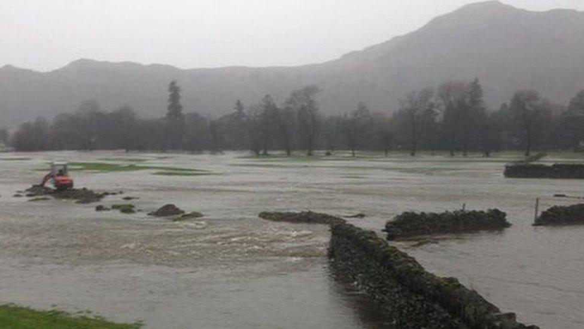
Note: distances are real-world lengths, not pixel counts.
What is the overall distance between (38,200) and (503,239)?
3903cm

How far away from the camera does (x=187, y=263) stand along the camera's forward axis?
28453 millimetres

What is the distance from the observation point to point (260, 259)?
2947 cm

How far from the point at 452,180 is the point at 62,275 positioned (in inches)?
2256

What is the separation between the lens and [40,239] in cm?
3531

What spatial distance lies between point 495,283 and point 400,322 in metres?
7.41

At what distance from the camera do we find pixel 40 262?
28906mm

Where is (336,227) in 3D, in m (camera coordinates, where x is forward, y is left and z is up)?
(29.23, -1.99, -2.80)

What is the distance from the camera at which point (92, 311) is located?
20766 mm

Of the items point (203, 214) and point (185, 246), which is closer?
point (185, 246)

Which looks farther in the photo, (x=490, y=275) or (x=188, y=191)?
(x=188, y=191)

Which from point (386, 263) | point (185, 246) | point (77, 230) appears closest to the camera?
point (386, 263)

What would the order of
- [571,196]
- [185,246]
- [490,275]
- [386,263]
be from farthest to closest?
[571,196], [185,246], [490,275], [386,263]

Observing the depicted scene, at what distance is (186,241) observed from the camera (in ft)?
112

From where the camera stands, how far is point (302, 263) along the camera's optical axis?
93.7 feet

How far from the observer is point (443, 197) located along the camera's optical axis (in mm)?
57000

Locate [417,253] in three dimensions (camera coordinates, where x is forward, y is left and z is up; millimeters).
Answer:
(30578, -5842, -4155)

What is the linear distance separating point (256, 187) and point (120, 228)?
96.0 feet

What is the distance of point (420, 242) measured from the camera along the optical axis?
33781 mm

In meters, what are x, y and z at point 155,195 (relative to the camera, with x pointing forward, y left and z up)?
(60.12, 12.53, -2.80)

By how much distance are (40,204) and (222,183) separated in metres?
23.6

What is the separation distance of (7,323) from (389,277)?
1112cm

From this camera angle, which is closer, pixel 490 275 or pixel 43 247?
pixel 490 275
